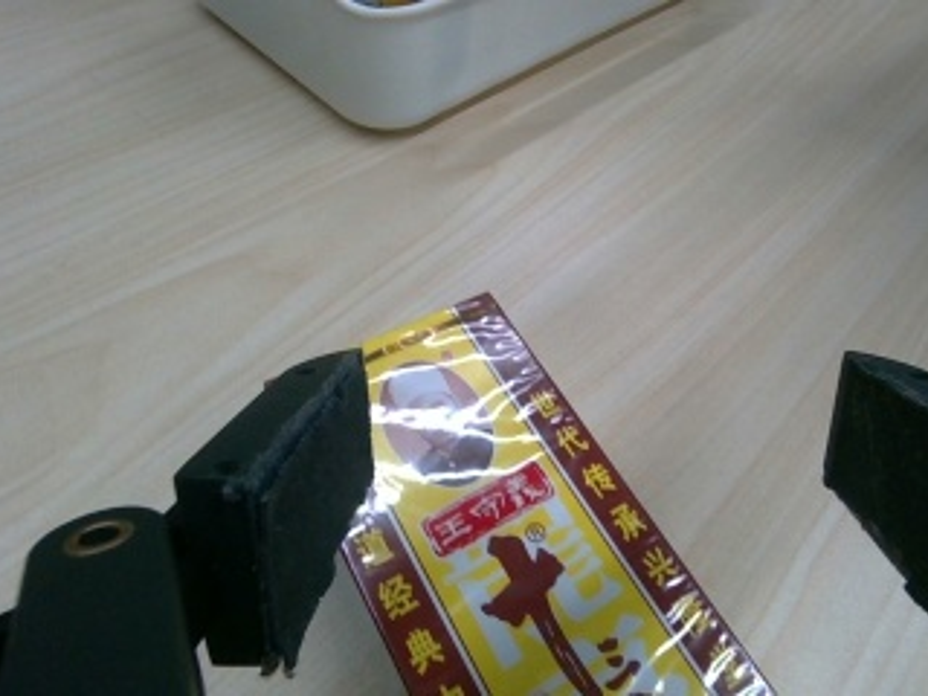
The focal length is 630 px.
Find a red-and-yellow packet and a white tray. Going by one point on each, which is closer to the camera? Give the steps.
Red-and-yellow packet: at (529, 587), depth ≈ 12.4 cm
White tray: at (392, 62), depth ≈ 19.6 cm
Comparison: 12.4 < 19.6
Answer: red-and-yellow packet
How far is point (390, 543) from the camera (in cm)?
12.5
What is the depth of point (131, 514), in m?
0.066
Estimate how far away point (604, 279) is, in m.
0.205
